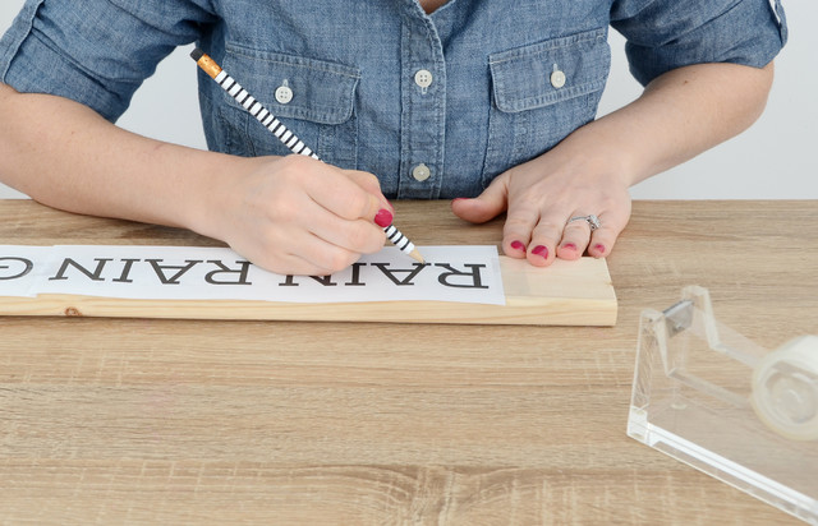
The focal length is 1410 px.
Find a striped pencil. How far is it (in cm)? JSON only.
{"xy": [283, 132], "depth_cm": 81.1}
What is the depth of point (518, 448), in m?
0.68
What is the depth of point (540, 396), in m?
0.71
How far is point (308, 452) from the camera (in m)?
0.68
